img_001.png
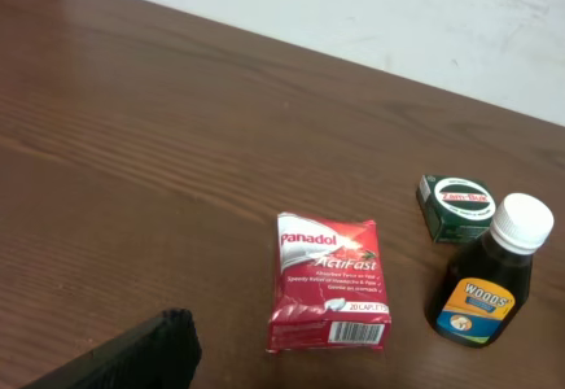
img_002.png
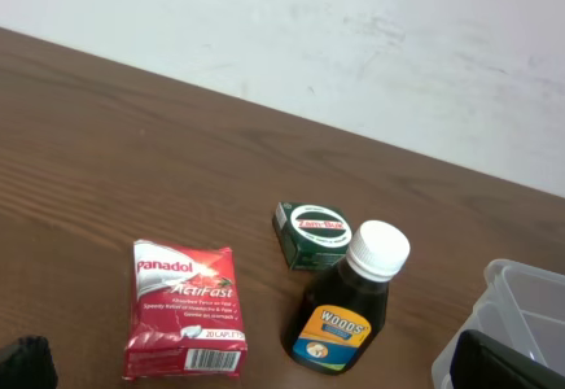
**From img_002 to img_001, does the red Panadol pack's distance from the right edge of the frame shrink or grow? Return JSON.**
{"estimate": "shrink"}

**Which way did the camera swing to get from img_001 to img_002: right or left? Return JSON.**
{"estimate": "right"}

